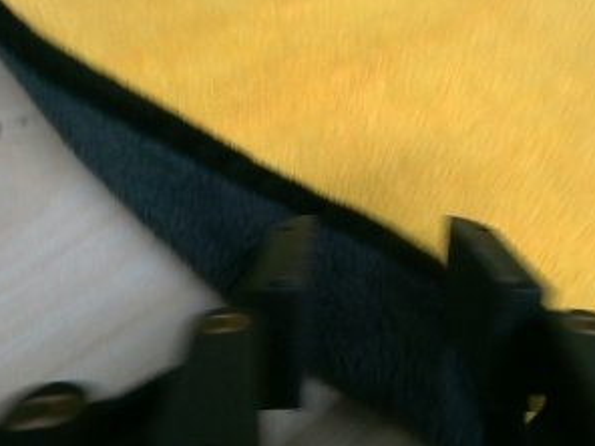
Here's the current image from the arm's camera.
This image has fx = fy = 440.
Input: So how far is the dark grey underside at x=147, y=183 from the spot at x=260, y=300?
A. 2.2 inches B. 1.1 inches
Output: A. 2.2 inches
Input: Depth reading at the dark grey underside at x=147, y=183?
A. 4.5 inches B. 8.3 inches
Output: A. 4.5 inches
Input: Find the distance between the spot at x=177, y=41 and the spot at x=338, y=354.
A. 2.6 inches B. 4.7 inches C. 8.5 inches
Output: B. 4.7 inches
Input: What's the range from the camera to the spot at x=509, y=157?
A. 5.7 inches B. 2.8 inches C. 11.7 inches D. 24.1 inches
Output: A. 5.7 inches
